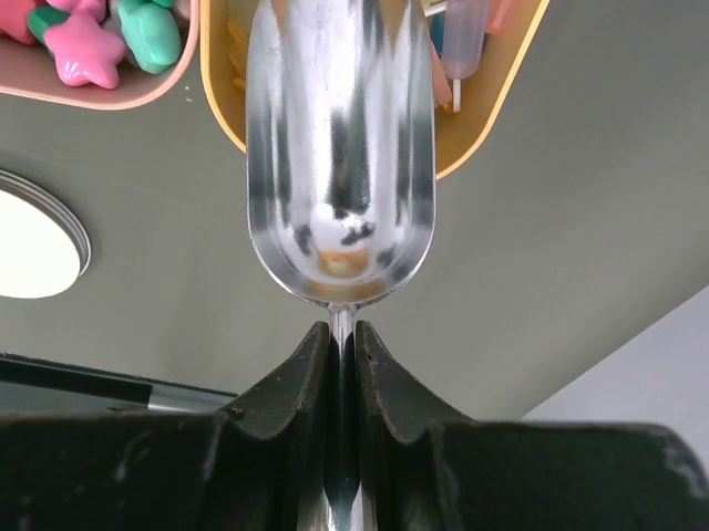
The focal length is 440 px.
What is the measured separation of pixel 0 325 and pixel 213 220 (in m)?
0.181

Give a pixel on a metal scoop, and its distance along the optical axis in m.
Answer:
(338, 144), 0.099 m

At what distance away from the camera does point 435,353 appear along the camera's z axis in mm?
336

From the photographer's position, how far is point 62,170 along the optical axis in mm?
209

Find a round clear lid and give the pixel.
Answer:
(28, 238)

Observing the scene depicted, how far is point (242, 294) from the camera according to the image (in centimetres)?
27.8

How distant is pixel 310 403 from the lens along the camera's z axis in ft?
0.259

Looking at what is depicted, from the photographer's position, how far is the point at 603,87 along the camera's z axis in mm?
194

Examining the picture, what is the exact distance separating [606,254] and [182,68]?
0.256m

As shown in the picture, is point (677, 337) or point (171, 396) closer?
point (677, 337)

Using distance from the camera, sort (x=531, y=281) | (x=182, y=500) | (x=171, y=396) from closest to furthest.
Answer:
(x=182, y=500) → (x=531, y=281) → (x=171, y=396)

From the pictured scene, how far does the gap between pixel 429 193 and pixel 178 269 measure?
19.6 cm

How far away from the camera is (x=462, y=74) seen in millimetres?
164

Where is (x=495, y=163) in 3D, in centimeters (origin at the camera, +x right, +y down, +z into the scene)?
(7.1, -5.4, 21.8)

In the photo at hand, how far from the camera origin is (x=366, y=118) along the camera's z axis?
0.098m

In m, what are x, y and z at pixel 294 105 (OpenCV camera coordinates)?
(-0.013, -0.037, 0.097)

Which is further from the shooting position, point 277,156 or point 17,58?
point 17,58

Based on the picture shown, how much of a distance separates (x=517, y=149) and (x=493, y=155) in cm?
1.2

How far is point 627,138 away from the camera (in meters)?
0.212
